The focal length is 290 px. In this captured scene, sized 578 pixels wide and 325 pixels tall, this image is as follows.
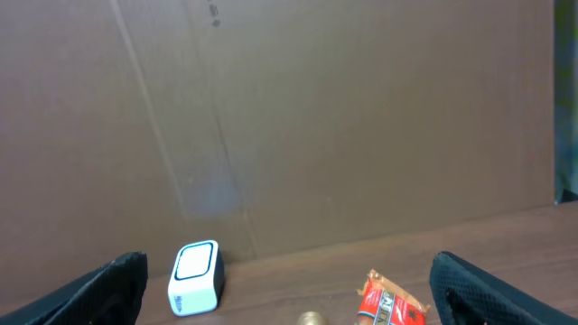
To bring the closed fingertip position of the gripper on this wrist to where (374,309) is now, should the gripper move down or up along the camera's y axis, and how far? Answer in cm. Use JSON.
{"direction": "down", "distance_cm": 14.9}

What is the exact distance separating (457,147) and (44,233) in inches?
38.83

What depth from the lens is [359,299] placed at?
19.26 inches

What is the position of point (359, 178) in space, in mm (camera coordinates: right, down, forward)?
(157, 37, 626)

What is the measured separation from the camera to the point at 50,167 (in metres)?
0.678

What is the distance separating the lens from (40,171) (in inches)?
26.91

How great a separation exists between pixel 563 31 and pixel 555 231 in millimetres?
364

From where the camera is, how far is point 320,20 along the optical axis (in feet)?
1.805

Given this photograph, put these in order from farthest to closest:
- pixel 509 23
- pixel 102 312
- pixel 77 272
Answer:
pixel 77 272, pixel 509 23, pixel 102 312

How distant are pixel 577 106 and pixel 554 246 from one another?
274 millimetres

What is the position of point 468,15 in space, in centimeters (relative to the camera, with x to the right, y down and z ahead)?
(33.2, -26.5, 52.9)

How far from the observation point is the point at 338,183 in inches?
24.91

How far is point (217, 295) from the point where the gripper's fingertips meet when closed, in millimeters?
523

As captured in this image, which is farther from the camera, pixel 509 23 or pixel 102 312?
pixel 509 23

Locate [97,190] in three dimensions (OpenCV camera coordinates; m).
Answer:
(-0.443, 0.068, 0.684)

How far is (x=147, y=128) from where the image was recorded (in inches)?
25.00

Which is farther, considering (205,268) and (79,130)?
(79,130)

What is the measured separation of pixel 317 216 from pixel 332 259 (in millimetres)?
97

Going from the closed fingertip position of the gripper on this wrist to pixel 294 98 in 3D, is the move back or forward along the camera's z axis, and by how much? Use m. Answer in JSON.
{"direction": "forward", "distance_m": 0.498}

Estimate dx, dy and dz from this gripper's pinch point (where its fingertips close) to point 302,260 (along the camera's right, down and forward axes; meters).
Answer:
(0.035, 0.183, 0.548)

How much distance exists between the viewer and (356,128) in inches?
23.62

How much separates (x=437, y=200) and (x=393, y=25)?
0.369 metres

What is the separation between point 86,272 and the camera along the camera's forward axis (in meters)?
0.746

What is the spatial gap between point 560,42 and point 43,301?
30.11 inches

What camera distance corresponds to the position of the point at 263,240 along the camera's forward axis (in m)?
0.681

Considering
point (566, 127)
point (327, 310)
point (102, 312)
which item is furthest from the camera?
point (566, 127)

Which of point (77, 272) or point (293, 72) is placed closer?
point (293, 72)
